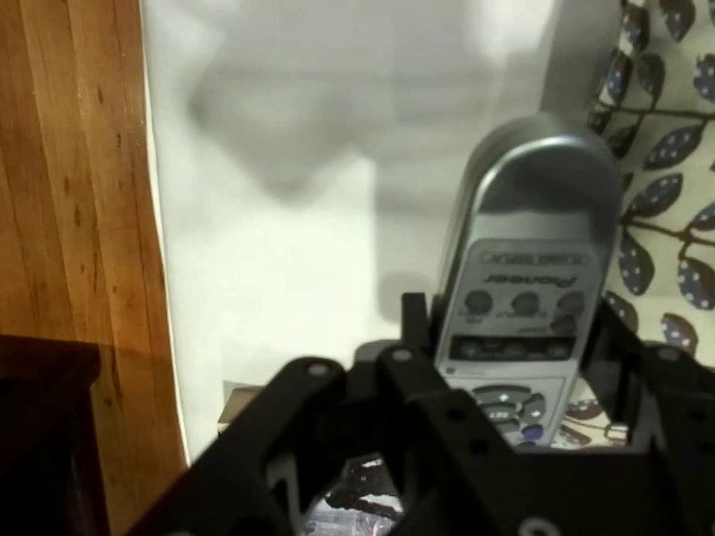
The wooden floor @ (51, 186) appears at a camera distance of 89.2 cm.
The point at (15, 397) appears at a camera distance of 85.8 cm.
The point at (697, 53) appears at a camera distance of 15.0 cm.
